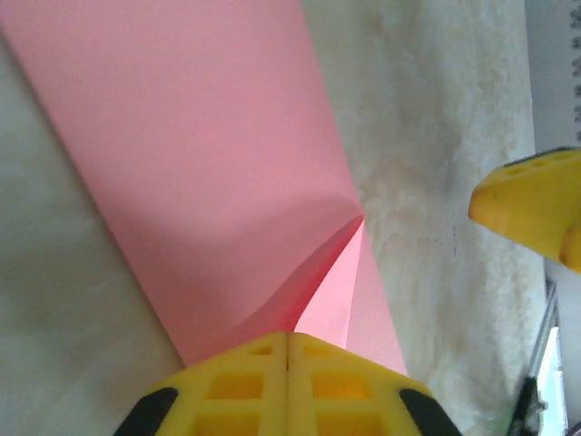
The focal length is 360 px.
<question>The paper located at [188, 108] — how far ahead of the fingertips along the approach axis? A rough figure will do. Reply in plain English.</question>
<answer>For the fingertips to be even with the paper located at [188, 108], the arm must advance 3 cm.</answer>
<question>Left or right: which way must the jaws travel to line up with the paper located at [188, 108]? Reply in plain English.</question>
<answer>The lateral correction needed for the paper located at [188, 108] is to the left.</answer>
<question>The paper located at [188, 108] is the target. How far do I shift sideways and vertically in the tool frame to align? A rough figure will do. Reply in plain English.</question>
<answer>The sideways and vertical offset from the gripper's axis to the paper located at [188, 108] is 3 cm left and 6 cm up.</answer>
